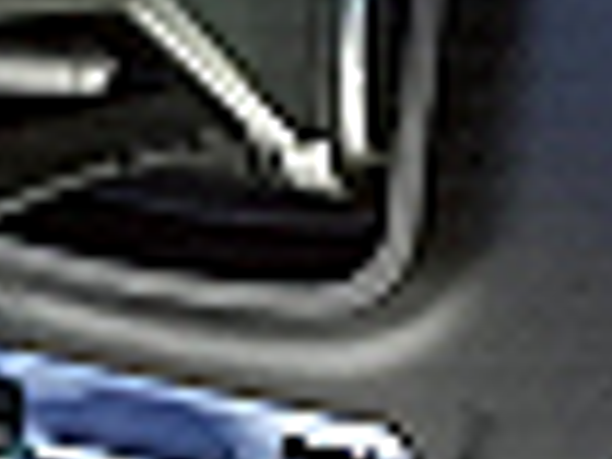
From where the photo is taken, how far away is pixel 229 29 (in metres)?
0.28

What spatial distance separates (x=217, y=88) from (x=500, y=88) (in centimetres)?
12.7

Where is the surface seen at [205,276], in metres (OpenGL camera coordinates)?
(-0.040, -0.019, -0.423)

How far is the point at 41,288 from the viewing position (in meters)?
0.48

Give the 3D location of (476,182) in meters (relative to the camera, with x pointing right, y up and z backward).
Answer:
(0.062, 0.017, -0.389)

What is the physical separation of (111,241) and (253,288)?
0.243 feet

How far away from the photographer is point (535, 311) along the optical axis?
397 millimetres

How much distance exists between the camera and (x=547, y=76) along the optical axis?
0.38m

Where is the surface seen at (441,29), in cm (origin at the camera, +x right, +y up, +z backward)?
(4.7, 7.0, -36.9)

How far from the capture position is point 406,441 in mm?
432

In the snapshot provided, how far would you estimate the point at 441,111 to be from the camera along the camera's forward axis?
386mm

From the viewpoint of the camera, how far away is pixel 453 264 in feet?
1.31

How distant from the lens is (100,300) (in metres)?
0.47

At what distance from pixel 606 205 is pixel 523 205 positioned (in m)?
0.03

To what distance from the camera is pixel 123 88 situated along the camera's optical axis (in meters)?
0.29
